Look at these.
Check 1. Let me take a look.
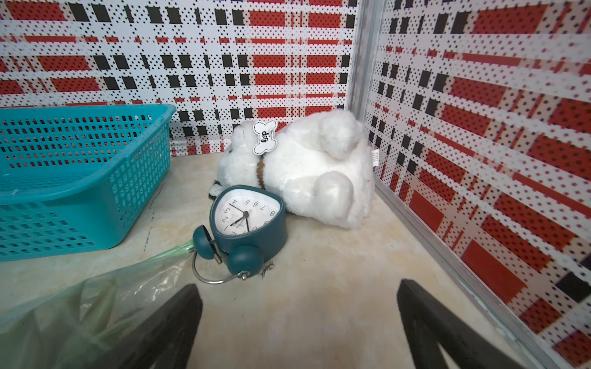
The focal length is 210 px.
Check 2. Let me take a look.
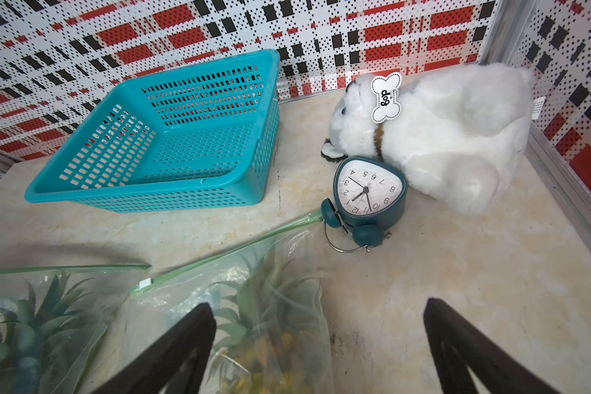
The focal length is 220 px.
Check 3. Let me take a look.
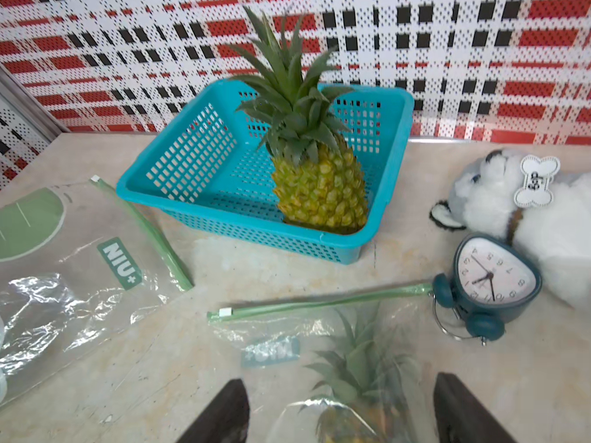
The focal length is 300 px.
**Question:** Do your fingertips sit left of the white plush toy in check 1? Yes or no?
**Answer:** yes

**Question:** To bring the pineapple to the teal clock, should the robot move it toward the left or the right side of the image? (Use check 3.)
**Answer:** right

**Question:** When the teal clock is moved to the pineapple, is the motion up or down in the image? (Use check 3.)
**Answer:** up

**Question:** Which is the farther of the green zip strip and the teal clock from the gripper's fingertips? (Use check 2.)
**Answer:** the green zip strip

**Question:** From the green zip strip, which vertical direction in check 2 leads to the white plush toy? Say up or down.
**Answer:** up

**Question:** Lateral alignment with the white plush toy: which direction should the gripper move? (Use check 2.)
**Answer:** right

